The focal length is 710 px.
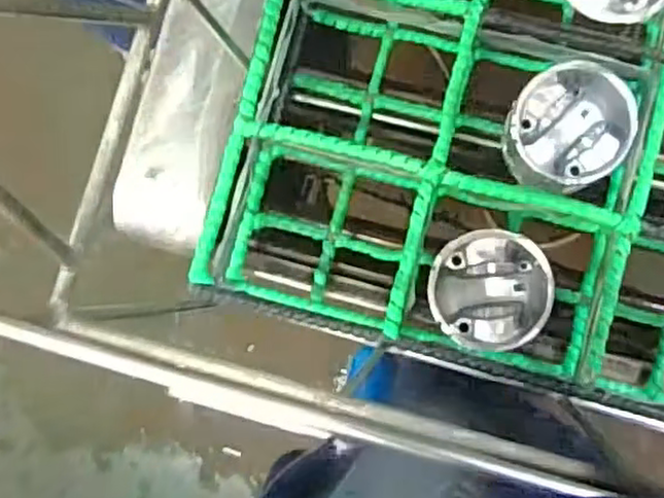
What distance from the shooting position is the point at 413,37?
2.084ft

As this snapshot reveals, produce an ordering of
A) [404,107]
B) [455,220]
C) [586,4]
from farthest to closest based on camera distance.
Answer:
[455,220] → [404,107] → [586,4]

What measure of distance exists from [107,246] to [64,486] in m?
0.457

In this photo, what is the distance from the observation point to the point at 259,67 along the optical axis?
556 mm

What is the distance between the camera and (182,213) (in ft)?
2.099

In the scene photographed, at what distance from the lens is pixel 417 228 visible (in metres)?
0.534

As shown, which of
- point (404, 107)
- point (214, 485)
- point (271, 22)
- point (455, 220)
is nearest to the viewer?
point (271, 22)

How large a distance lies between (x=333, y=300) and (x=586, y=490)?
362 mm

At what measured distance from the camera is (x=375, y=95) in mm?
637

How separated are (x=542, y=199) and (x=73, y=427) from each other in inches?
46.16

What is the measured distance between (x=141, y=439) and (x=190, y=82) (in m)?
0.940

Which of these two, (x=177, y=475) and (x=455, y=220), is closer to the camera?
(x=455, y=220)

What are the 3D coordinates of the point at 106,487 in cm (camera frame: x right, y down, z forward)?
(-42.0, 44.7, 139.5)

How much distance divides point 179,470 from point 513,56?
3.476 ft

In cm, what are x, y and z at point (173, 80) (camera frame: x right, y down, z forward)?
(-13.9, -15.0, 63.9)

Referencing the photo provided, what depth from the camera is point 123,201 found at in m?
0.637

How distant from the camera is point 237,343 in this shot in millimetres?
1356

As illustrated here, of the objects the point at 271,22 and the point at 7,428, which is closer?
the point at 271,22

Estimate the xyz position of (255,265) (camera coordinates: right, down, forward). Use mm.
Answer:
(-70, 15, 668)

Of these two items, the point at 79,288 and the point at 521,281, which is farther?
the point at 79,288

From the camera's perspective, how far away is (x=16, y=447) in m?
1.433

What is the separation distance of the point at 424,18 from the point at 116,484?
114.0 centimetres

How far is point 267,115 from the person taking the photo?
25.65 inches
